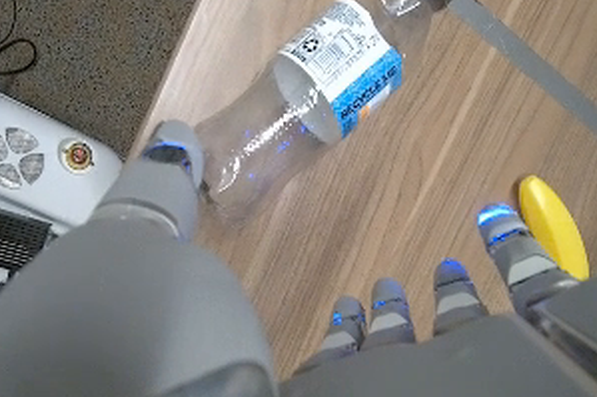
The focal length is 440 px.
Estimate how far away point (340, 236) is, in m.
0.350
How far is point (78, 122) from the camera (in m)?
1.073
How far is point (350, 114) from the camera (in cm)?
27.2
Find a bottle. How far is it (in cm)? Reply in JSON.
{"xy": [340, 66], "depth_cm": 26.1}
